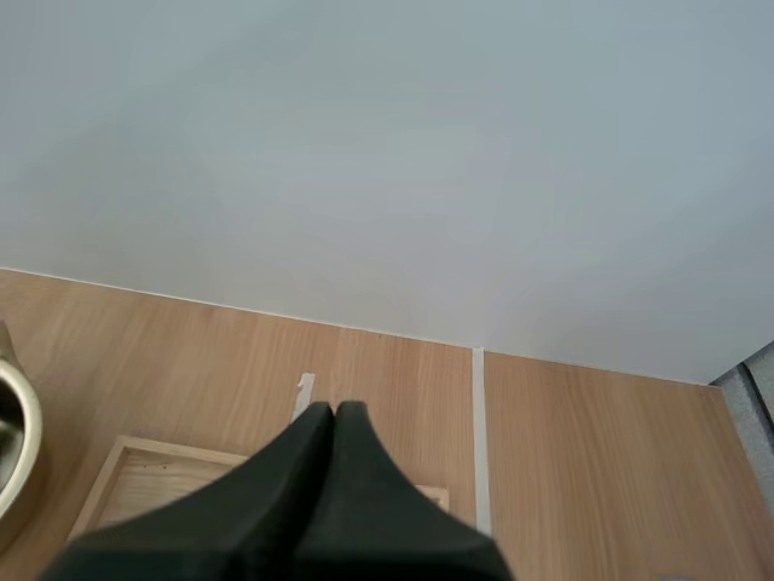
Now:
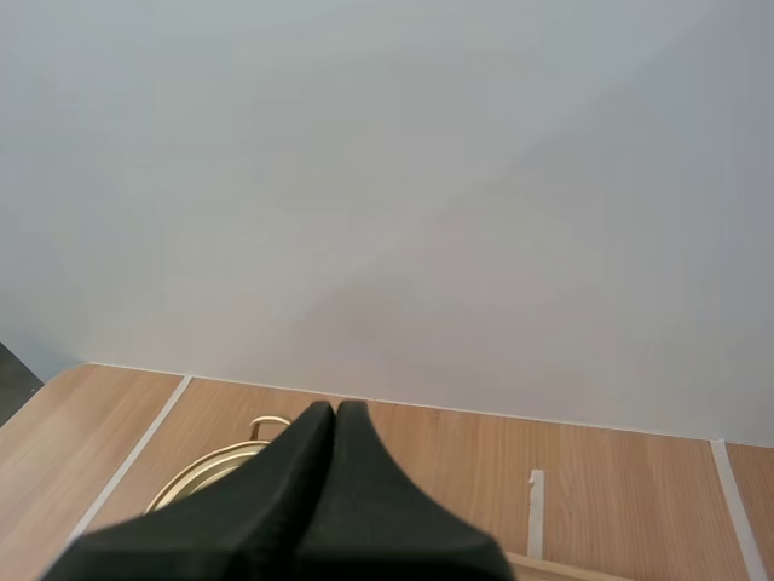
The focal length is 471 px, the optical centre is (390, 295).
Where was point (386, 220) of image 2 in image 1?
[122, 56]
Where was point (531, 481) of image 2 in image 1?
[300, 384]
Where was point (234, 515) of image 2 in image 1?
on the gripper
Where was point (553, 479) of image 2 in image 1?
[322, 384]
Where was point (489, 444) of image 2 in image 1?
[262, 346]
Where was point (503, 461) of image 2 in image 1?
[275, 364]
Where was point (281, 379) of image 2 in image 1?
[6, 256]
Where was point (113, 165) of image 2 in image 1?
out of view
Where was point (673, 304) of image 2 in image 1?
[454, 216]
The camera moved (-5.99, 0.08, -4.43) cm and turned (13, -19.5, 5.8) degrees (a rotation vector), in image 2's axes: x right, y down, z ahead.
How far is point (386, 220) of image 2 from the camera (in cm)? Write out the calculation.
In image 1: (122, 56)
Lens distortion: small
Without the rotation = (122, 56) rotated by (-13, 19.5, -5.8) degrees = (304, 213)
Parallax in x = 304 - 386 = -82 px
Pixels from centre = 304 - 390 = -86 px
Depth = (focal length · move right - pixels from centre · move ahead) / parallax = (471 · (-5.99) - (-86) · (-4.43)) / (-82) = (-2821.29 - 380.98) / (-82) = -3202.27 / (-82) = 39.1 cm
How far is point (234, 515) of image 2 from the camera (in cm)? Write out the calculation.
In image 1: it moves with the camera, so can't triangulate
Estimated depth ≈ 5.9 cm
